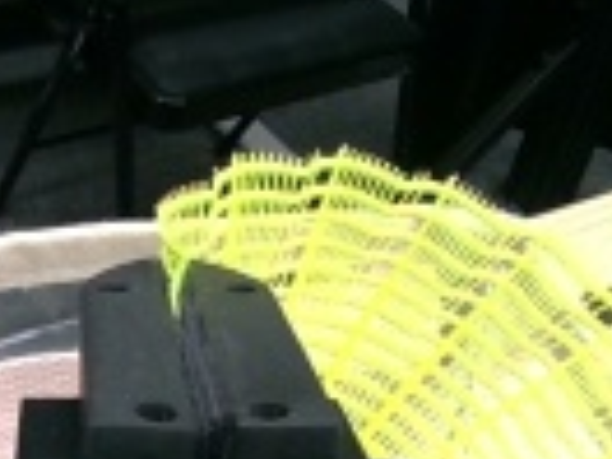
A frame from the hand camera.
What's the distance to pixel [238, 57] from the camera position (centimetres)?

115.2 cm

Give the depth of pixel [132, 336] relative to the camera. (in centimetres)

10.1 cm

From where the camera sits, does pixel [507, 34] lie nearer than pixel [424, 368]? Reply YES or NO.

NO

Which object lies further away from the lens, pixel [146, 183] or pixel [104, 30]?

pixel [146, 183]

How far is pixel [470, 164] from where the picture was taken (centimetres)?

160.6 cm

